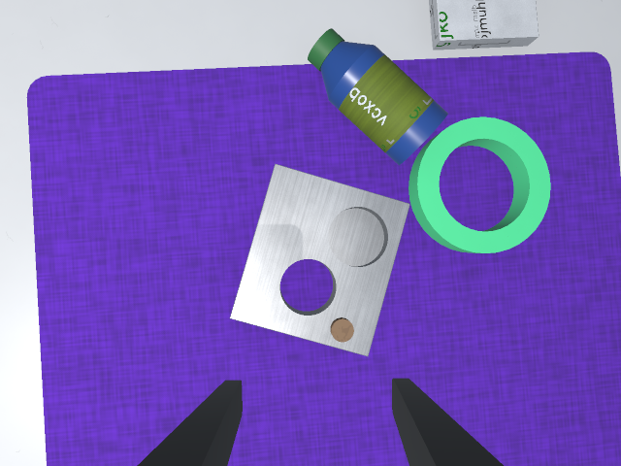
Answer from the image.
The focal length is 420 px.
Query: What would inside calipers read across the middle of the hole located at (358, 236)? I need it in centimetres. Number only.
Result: 4.8
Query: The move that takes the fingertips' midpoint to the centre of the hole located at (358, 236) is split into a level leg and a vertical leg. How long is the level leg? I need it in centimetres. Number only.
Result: 7.3
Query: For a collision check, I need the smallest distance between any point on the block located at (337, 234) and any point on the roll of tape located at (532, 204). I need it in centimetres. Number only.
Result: 0.7
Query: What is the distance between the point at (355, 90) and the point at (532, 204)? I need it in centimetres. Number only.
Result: 17.2
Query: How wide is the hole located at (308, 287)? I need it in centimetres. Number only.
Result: 4.5
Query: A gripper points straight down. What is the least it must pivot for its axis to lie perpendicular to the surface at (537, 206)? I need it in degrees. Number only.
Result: 0
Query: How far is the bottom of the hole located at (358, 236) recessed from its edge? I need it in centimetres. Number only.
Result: 1.4
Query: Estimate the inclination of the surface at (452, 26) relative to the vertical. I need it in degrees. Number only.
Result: 90
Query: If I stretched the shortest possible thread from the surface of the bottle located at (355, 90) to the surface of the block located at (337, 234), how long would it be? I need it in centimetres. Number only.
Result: 2.7
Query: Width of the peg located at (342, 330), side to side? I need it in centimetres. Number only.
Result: 1.8
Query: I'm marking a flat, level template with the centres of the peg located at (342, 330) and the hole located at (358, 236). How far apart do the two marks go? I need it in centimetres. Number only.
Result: 7.4
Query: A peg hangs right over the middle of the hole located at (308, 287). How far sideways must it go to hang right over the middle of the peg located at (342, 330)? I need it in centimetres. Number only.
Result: 4.2
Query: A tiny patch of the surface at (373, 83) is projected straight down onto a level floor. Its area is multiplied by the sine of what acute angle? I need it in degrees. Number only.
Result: 78
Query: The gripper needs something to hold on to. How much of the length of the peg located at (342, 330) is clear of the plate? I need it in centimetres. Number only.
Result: 0.7
